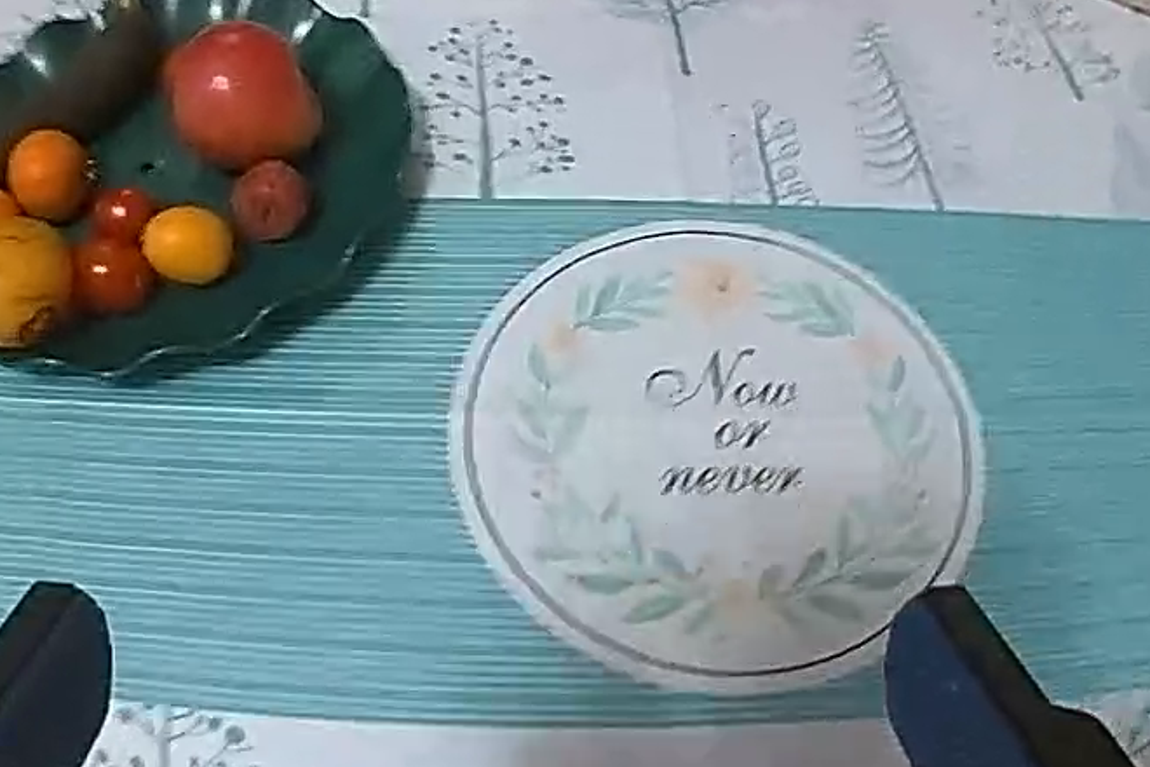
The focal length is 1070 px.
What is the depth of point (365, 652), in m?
0.341
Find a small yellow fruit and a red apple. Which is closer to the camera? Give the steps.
Small yellow fruit: pixel (2, 272), depth ~ 36.8 cm
Red apple: pixel (234, 84), depth ~ 42.0 cm
Comparison: 36.8 < 42.0
Closer: small yellow fruit
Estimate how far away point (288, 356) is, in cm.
41.4
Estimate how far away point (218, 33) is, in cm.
43.0
